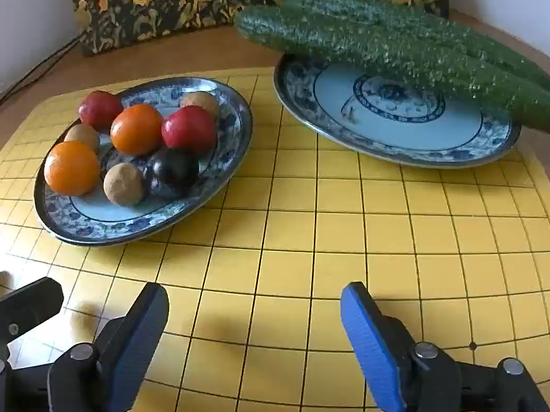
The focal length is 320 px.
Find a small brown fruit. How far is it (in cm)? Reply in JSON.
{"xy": [123, 184], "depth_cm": 15.4}
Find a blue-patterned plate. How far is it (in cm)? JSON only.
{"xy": [375, 116], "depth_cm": 18.8}
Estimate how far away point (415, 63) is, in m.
0.160
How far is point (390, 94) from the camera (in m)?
0.201
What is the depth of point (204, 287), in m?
0.137
